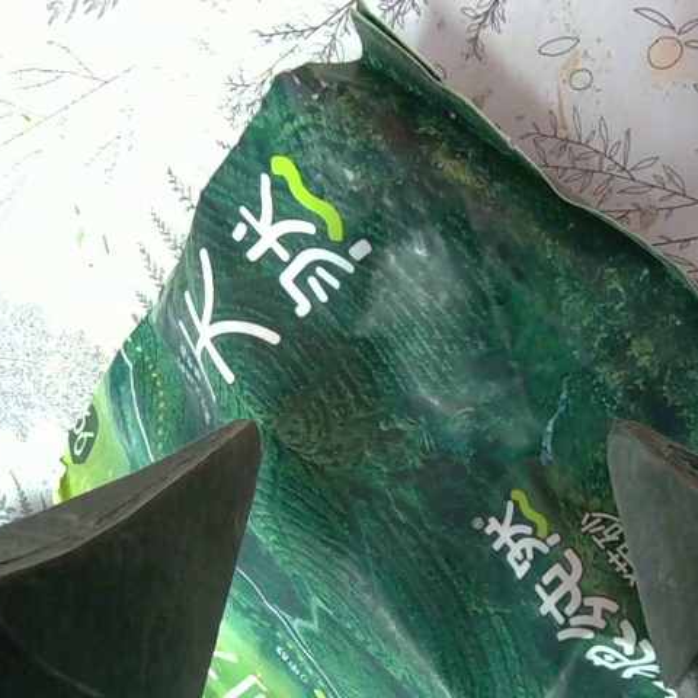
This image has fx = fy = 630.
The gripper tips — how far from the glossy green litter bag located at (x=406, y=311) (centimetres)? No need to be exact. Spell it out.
three centimetres
